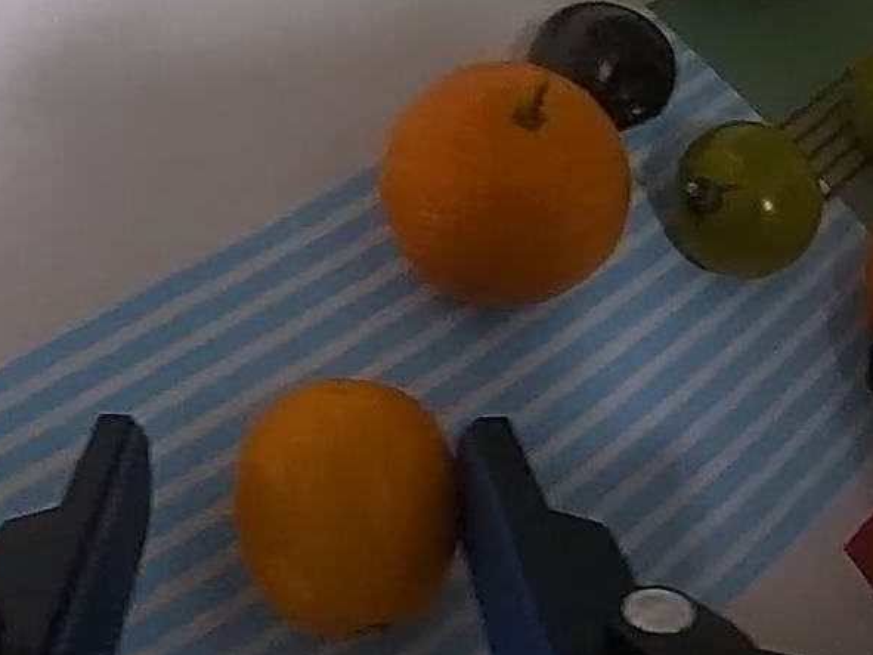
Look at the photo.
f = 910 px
To retreat from the dark fruit at pixel [610, 51], should a gripper at the image's centre head left or right in the picture?

left

Suppose the planner mirrors the frame horizontally. Which side, right or left, holds the dark fruit at pixel [610, 51]?

left

